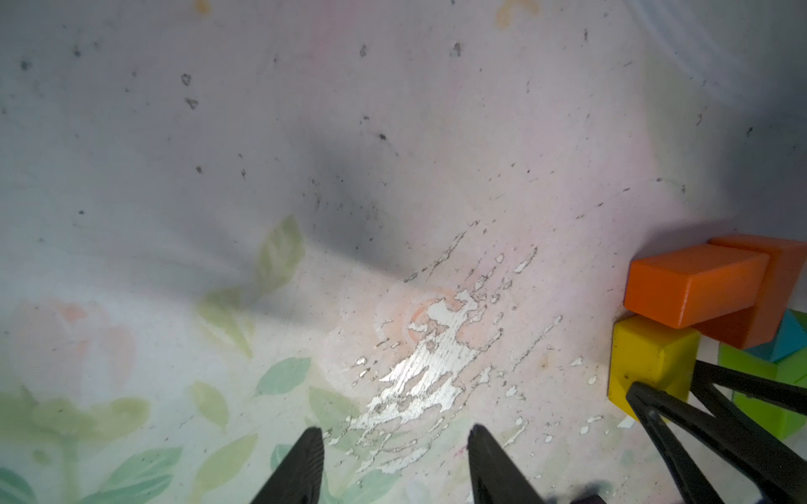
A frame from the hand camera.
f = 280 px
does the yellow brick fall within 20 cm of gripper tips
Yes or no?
yes
